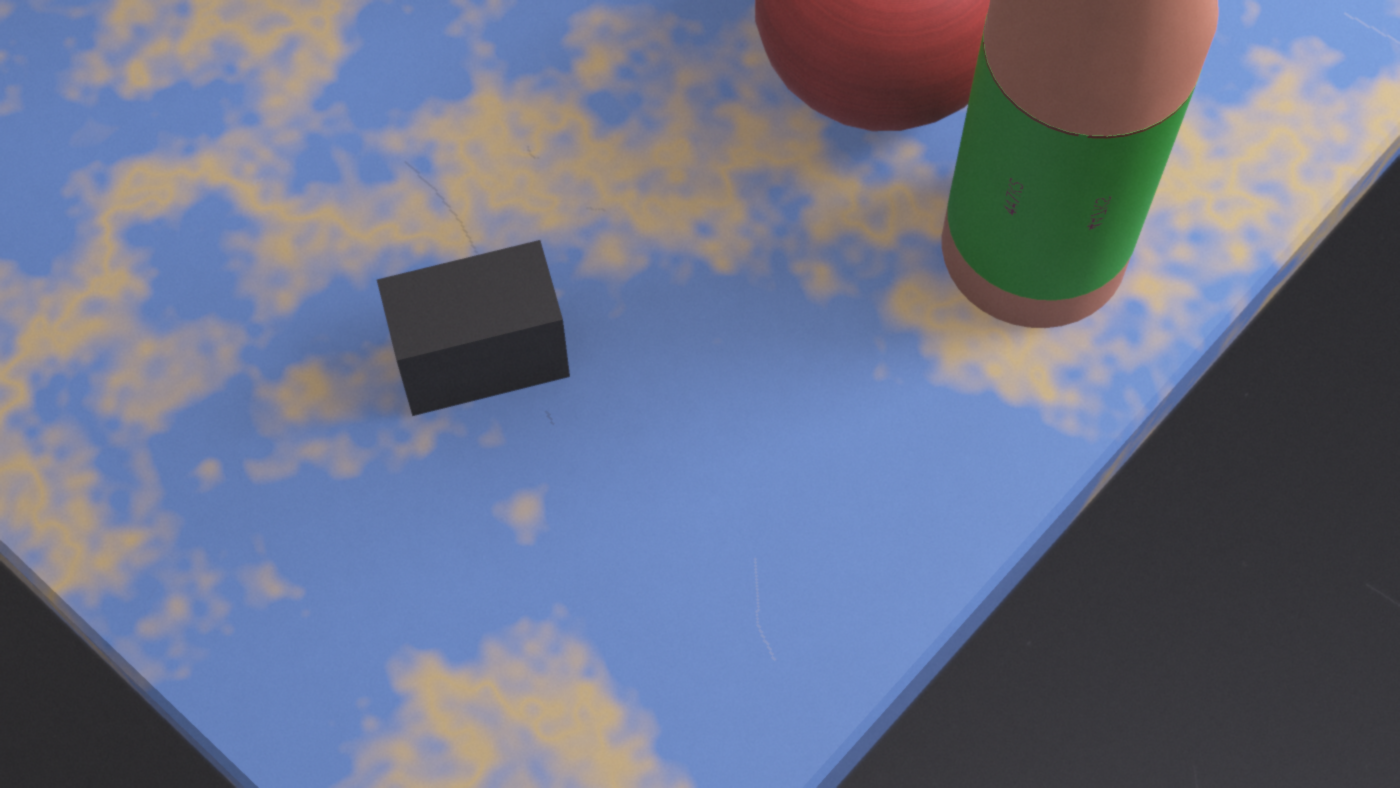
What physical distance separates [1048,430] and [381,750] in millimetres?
176

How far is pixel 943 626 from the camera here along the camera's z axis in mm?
503

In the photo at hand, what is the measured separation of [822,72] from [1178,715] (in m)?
1.03

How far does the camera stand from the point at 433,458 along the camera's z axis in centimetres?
52.1

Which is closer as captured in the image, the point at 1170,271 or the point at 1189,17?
the point at 1189,17

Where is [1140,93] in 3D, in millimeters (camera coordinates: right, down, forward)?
(90, -61, 442)

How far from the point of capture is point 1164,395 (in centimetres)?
53.0

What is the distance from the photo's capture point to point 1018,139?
46.8cm

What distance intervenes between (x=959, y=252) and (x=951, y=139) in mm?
44

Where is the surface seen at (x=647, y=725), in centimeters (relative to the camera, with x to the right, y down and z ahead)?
(-1.2, 7.6, 49.3)

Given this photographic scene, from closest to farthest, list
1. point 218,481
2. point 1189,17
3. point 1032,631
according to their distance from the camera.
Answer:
point 1189,17 → point 218,481 → point 1032,631

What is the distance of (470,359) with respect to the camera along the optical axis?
507 mm

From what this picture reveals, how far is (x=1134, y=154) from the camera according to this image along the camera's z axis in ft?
1.52

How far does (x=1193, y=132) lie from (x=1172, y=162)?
11 millimetres

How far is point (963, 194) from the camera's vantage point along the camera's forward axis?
50.9 centimetres

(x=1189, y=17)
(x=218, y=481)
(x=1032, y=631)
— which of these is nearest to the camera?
(x=1189, y=17)

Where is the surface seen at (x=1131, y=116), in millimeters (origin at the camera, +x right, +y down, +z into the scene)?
(90, -58, 449)

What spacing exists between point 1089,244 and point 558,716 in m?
0.16

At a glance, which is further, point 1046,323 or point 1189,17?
point 1046,323

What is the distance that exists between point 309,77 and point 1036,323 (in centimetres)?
19.9

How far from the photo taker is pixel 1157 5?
42.7 cm

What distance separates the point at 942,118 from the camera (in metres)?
0.54
